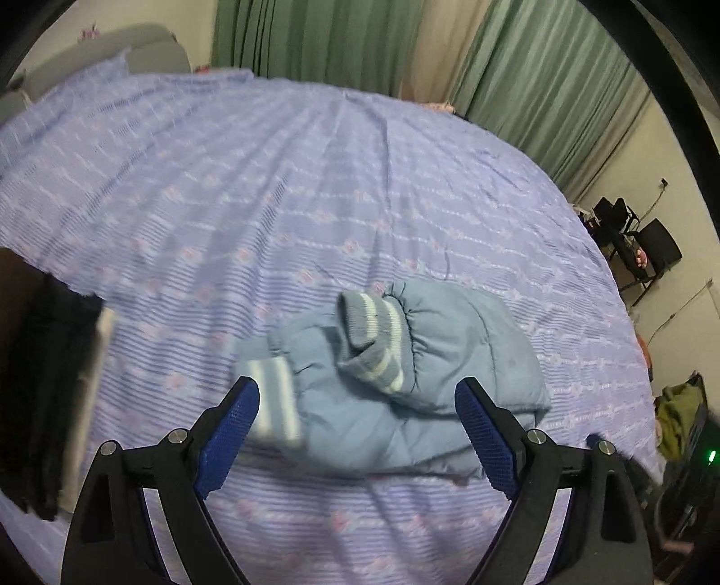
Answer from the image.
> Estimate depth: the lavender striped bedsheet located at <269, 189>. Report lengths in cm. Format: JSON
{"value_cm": 36.9}
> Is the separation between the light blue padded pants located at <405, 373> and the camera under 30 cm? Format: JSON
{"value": true}
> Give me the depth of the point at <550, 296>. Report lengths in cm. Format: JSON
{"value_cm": 42.0}
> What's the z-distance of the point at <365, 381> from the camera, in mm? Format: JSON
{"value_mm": 167}
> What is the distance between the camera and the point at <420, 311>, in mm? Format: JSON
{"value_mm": 185}
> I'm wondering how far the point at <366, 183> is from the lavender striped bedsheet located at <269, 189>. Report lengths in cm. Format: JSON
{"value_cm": 16.2}
